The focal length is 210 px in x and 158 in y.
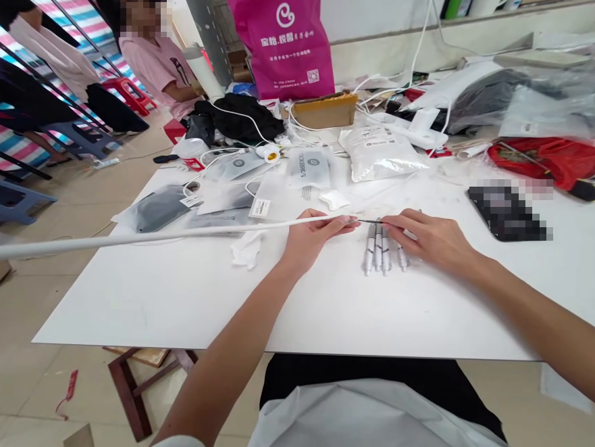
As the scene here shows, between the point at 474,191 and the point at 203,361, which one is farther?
the point at 474,191

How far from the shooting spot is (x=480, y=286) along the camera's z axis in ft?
0.908

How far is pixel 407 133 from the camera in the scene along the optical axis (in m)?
0.546

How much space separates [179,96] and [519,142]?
155.4 cm

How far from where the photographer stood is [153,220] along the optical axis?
1.693 ft

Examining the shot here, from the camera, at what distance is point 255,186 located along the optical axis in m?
0.503

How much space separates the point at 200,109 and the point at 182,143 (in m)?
0.156

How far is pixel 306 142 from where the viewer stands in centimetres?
61.8

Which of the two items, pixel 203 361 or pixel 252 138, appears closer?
pixel 203 361

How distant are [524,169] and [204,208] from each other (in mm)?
720

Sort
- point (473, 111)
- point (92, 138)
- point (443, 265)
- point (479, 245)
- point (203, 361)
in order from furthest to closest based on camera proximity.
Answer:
point (92, 138) > point (473, 111) > point (479, 245) > point (443, 265) > point (203, 361)

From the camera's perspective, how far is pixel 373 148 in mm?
502

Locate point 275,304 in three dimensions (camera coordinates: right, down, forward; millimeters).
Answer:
(-31, 162, 312)

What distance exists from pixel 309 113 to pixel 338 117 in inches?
3.70

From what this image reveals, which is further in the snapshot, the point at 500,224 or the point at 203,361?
the point at 500,224

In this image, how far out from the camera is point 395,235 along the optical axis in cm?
33.2

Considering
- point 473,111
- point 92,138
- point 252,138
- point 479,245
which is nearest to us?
point 479,245

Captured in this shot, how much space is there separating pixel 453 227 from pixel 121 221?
2.296 feet

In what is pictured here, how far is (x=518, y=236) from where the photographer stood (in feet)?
1.175

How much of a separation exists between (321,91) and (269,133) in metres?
0.368

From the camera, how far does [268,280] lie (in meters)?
0.316

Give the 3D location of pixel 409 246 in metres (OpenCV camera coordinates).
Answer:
(0.179, 0.049, 0.321)

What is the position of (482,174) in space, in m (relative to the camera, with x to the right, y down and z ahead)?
(0.418, -0.146, 0.454)
